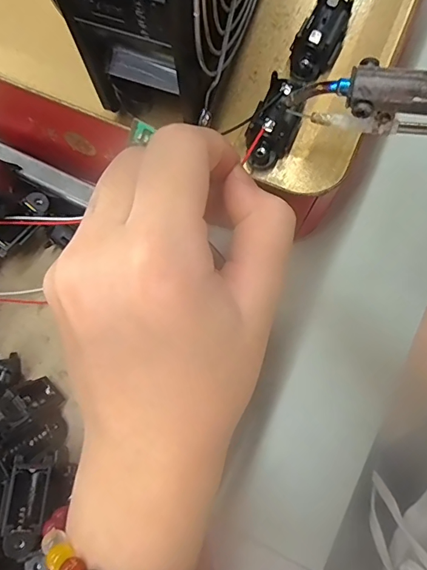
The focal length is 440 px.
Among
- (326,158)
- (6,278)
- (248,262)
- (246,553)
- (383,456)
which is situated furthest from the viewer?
(383,456)

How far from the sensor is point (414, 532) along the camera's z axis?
1.119ft

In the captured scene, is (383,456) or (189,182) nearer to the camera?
(189,182)

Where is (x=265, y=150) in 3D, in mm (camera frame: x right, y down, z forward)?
(21, -52, 170)

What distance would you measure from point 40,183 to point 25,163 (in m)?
0.013

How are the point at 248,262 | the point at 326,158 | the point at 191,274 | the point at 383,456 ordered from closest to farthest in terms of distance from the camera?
the point at 191,274
the point at 248,262
the point at 326,158
the point at 383,456

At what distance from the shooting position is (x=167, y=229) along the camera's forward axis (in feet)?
0.376

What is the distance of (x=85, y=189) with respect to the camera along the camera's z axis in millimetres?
222

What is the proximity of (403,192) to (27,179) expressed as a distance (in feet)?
0.659

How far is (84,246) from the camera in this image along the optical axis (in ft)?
0.394

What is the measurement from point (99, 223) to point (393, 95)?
101mm

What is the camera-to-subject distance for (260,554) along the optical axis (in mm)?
209

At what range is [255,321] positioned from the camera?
0.141 meters

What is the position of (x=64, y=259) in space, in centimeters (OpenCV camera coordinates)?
(-4.0, -0.7, 12.0)

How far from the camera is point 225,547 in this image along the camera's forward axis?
21.0 centimetres

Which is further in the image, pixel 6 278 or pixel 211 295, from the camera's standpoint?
pixel 6 278

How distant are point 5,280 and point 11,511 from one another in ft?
0.365

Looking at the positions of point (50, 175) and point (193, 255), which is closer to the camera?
point (193, 255)

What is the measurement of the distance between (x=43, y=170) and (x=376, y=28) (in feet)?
0.555

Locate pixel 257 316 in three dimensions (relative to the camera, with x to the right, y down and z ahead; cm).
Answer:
(1.4, 1.0, 14.1)

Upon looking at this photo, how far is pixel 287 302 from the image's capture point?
23.1cm

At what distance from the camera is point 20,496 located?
18.4 centimetres
